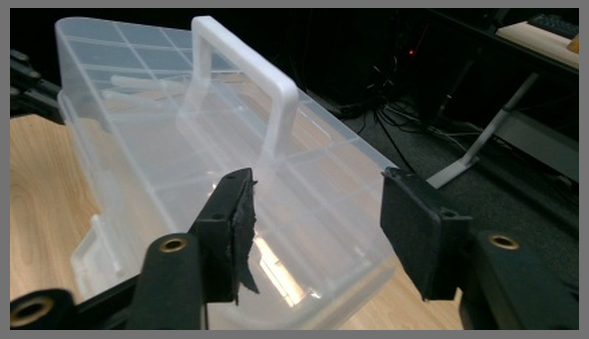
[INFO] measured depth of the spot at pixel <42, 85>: 0.9 ft
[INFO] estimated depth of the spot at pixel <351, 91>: 5.5 ft
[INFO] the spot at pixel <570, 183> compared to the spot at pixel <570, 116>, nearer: the spot at pixel <570, 116>
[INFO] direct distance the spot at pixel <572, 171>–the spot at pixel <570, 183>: 1.4 ft
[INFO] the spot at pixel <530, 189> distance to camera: 5.0 ft
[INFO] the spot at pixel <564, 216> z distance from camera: 4.7 ft
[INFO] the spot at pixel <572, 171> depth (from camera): 4.1 ft
